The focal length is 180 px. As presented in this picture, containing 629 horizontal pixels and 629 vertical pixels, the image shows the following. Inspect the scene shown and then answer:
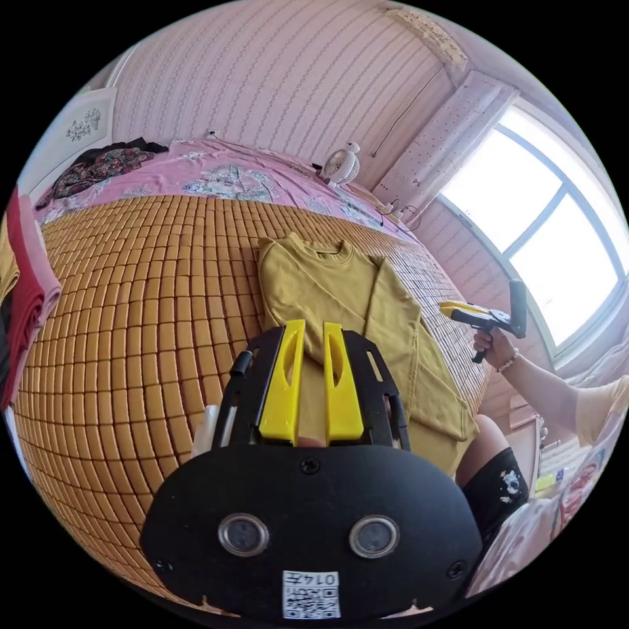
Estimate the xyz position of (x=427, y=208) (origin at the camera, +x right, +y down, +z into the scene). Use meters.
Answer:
(1.177, -1.221, 1.554)

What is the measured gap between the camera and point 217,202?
0.42 meters

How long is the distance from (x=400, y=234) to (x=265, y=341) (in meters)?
1.29

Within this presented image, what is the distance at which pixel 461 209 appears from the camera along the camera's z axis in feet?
4.37

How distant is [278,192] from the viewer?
24.29 inches

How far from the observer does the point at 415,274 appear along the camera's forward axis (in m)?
0.80

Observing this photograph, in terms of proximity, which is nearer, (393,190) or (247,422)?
(247,422)

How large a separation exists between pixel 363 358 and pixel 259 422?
0.192ft

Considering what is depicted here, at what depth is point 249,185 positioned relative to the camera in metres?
0.56

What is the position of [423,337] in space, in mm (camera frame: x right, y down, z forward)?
(312, 47, 493)

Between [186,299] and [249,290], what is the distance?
4.31 inches

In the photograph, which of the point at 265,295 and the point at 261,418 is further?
the point at 265,295

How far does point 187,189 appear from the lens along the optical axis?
39.5cm

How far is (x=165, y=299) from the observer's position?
0.23 metres

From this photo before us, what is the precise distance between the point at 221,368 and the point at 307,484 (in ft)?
0.73

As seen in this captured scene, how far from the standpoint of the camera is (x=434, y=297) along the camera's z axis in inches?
29.84

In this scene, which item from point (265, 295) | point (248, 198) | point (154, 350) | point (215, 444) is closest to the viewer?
point (215, 444)

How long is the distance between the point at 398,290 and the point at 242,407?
528 millimetres

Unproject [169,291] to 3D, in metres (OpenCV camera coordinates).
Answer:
(-0.236, -0.048, 0.235)

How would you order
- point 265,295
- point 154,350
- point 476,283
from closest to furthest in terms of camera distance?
1. point 154,350
2. point 265,295
3. point 476,283

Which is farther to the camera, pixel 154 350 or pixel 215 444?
pixel 154 350

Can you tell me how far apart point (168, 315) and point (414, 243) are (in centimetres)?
140.9

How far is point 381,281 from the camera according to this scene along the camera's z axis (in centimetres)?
50.0
